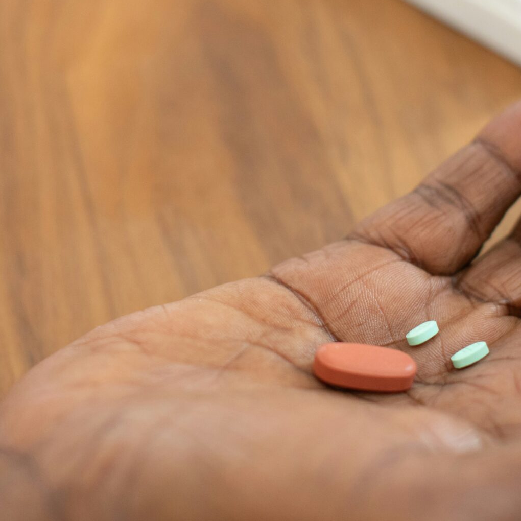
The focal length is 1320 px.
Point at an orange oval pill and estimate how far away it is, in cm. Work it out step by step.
Pixel: (364, 366)
Endpoints: (314, 361), (416, 373)
Size in pixels = √((416 − 314)² + (373 − 361)²) = 103 px
True size ≈ 2.0 cm
Distance from the camera = focal length × true size ÷ size in pixels = 1320 × 2.0 ÷ 103 = 25.6 cm
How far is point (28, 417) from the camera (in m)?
0.246
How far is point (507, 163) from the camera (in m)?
0.285
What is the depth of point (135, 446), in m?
0.233
